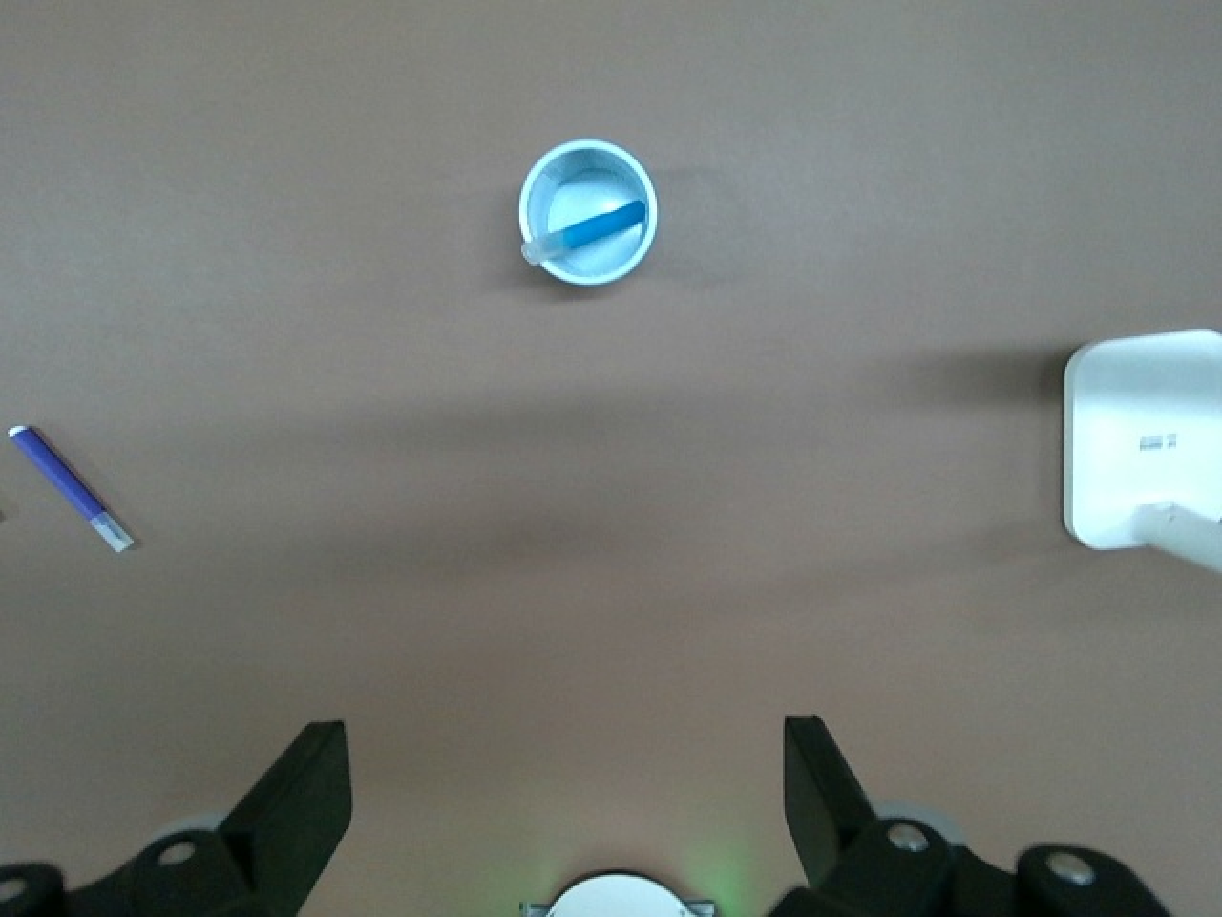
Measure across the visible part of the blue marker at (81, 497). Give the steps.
Real size ≈ 13.2 cm
Endpoints: (15, 426), (126, 546)
Size in pixels = √((126 − 15)² + (546 − 426)²) = 163 px
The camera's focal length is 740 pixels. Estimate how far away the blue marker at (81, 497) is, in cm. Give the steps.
Depth = focal length × real size ÷ size in pixels = 740 × 13.2 ÷ 163 = 59.9 cm
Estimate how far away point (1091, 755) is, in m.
0.66
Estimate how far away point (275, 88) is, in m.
0.55
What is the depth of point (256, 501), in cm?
63.1
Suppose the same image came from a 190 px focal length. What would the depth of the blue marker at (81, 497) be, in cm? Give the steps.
Depth = focal length × real size ÷ size in pixels = 190 × 13.2 ÷ 163 = 15.4 cm
